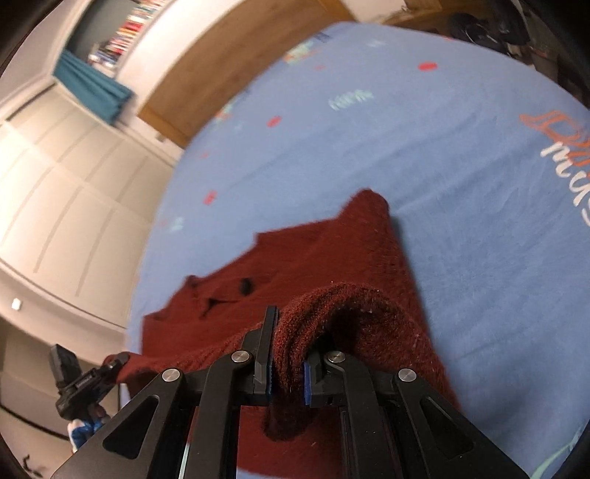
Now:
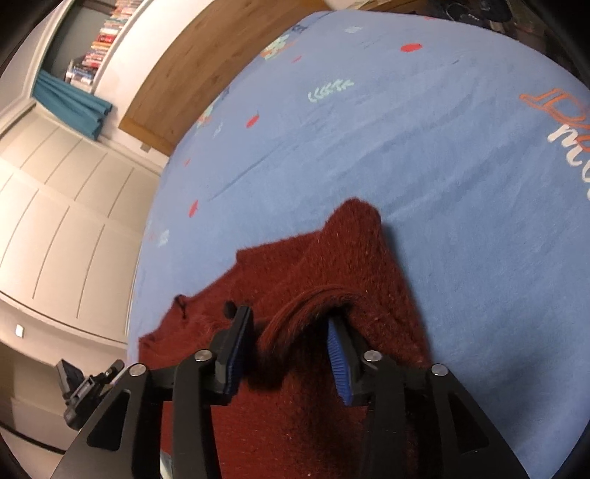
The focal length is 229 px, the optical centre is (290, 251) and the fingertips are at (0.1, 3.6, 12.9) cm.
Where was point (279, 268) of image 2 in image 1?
[296, 249]
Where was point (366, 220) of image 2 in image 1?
[376, 206]
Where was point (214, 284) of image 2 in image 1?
[229, 264]
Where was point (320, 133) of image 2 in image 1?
[339, 137]
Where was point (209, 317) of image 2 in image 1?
[222, 296]
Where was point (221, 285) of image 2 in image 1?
[236, 265]
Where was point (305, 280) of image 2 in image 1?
[321, 257]
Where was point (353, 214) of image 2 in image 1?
[366, 200]
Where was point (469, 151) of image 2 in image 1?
[468, 161]
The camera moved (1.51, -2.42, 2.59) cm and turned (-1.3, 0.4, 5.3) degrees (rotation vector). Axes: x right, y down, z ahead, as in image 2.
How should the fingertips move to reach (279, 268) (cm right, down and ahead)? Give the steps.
In image 1: (296, 249)
Lens distortion: small
Without the rotation = (296, 249) rotated by (1.3, -0.4, -5.3) degrees = (294, 243)
Disparity in y = 243 - 268 = -25 px
Pixels from centre = 243 - 251 = -8 px
Depth = (focal length * move down - pixels from centre * move ahead) / disparity = (229 * (-2.42) - (-8) * 2.59) / (-25) = (-554.18 - (-20.72)) / (-25) = -533.46 / (-25) = 21.3 cm
Right of the camera = (x - centre x) * depth / focal length = (279 - 290) * 21.3 / 229 = -1.0 cm
Down from the camera = (y - centre y) * depth / focal length = (268 - 251) * 21.3 / 229 = 1.6 cm
Offset = (right, down, depth) - fingertips = (-1.0, 1.6, 21.3) - (0.1, 3.6, 12.9) = (-1.1, -2.0, 8.4) cm
Would the fingertips close on that exact spot? no
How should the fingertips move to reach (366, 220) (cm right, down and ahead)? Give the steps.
In image 1: (376, 206)
Lens distortion: too large to triangulate
Depth: about 14.5 cm
Right of the camera: about 5.0 cm
Down from the camera: about -2.0 cm
Offset = (right, down, depth) - fingertips = (5.0, -2.0, 14.5) - (0.1, 3.6, 12.9) = (4.9, -5.6, 1.6) cm
Would the fingertips close on that exact spot? no
